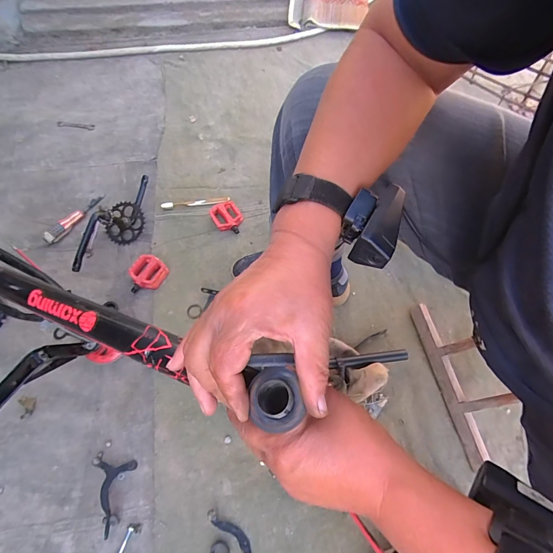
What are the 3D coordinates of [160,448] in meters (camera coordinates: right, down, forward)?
(-0.217, 0.323, 0.627)

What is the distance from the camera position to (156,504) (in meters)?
0.588

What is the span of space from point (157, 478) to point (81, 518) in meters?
0.133

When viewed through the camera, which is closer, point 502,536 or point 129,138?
point 502,536

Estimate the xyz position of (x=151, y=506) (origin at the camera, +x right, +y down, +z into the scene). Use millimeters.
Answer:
(-219, 402, 584)

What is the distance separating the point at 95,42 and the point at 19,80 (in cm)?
30.1

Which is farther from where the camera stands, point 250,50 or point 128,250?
point 250,50

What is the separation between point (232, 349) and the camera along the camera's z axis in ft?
0.736

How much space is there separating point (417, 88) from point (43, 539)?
32.52 inches

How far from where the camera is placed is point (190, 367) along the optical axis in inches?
9.54

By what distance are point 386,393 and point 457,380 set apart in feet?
0.465

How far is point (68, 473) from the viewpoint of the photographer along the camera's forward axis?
0.601m

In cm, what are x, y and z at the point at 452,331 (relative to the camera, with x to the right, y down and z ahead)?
(38.5, 12.1, 75.3)

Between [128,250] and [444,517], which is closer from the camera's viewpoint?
[444,517]

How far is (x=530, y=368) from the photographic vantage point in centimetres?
27.4

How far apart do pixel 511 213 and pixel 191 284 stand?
0.653m

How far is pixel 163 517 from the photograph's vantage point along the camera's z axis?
0.580 m

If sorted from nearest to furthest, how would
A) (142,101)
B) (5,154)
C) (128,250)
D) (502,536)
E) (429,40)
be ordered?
1. (502,536)
2. (429,40)
3. (128,250)
4. (5,154)
5. (142,101)

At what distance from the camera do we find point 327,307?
0.807ft

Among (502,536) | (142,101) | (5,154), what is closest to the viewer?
(502,536)

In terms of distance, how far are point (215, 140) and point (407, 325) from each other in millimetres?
765

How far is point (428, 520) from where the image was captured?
20.8cm
